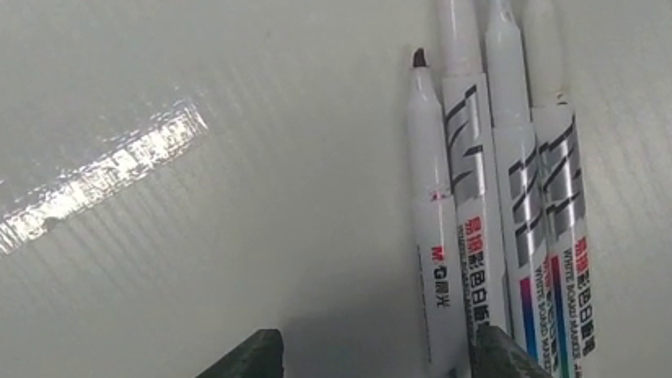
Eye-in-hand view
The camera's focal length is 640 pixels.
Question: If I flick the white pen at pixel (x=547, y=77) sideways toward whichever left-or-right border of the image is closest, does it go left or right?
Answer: Right.

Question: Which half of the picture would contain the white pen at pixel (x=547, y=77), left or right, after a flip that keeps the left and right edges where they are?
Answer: Right.

